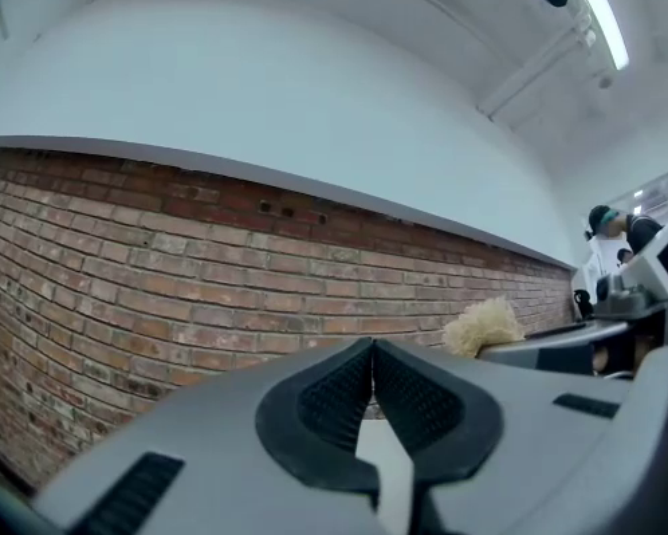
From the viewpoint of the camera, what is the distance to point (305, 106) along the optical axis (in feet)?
2.054

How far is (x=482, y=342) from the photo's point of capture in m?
0.120

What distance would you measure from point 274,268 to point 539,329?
181.3cm

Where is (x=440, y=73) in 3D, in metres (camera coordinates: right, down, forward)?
(0.943, -1.839, 1.219)

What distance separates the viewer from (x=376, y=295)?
2.341 ft

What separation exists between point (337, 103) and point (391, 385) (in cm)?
93.9

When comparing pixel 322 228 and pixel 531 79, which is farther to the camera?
pixel 531 79

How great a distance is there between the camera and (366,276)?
71.8 cm

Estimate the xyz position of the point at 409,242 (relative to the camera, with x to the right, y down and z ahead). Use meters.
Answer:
(0.319, -0.105, 0.811)

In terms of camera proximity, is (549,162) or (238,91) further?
(549,162)

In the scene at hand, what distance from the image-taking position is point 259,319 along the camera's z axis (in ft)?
1.928

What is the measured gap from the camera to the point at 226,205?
2.035 feet

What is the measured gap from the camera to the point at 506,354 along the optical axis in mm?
100

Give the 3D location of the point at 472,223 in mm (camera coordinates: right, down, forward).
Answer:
(634, -193, 778)

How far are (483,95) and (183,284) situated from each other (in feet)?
9.510

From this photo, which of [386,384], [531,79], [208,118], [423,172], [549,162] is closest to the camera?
[386,384]

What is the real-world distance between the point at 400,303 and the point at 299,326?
0.372m

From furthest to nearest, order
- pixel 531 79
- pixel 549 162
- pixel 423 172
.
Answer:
1. pixel 549 162
2. pixel 531 79
3. pixel 423 172

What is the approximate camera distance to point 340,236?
719 mm

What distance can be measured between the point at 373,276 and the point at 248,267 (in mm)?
417

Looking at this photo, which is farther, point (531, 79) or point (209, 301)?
point (531, 79)

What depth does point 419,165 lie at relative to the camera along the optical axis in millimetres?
745

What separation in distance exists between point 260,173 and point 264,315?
0.419 meters
